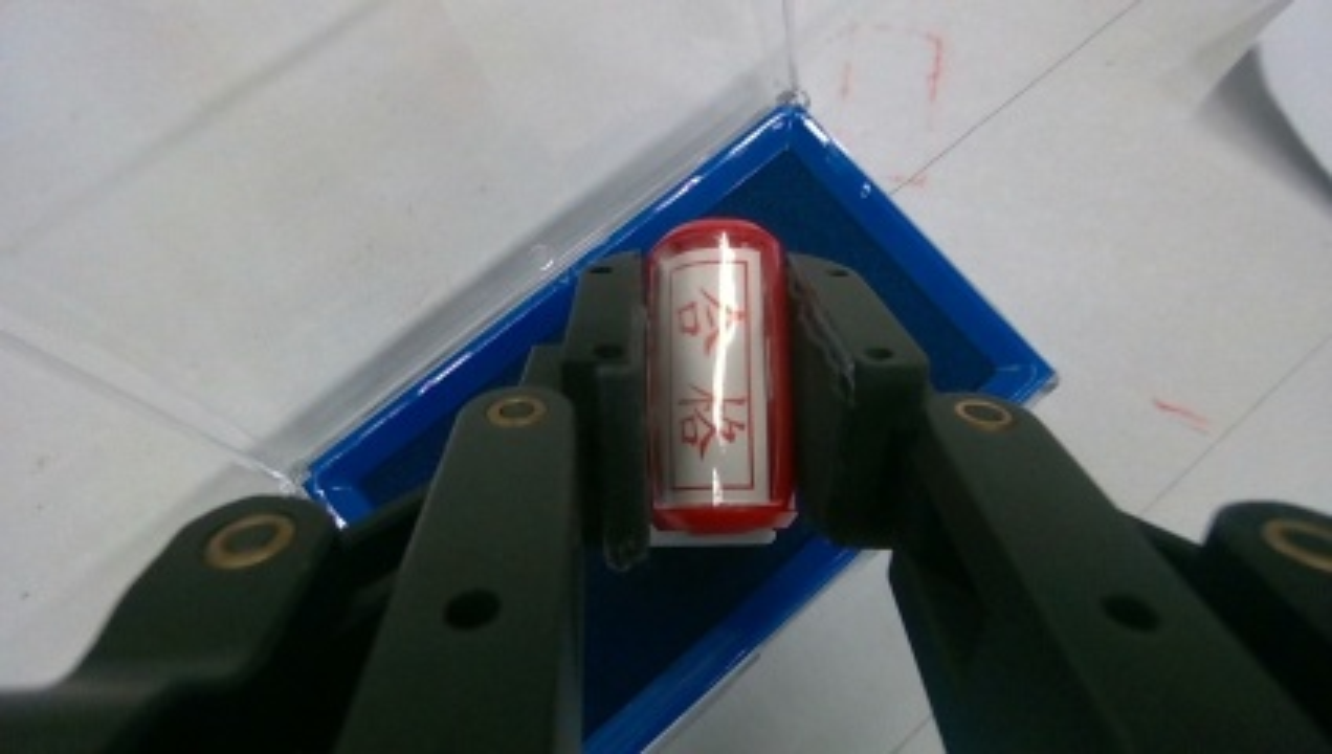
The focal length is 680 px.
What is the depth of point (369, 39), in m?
0.171
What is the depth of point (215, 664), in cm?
4.9
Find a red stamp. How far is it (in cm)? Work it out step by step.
Location: (717, 381)
Edges: (716, 218), (722, 535)
Apparent span = √((722 − 716)² + (535 − 218)²) = 317 px
Actual span ≈ 4.8 cm
Depth = focal length × actual span ÷ apparent span = 680 × 4.8 ÷ 317 = 10.3 cm
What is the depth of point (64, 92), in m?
0.167
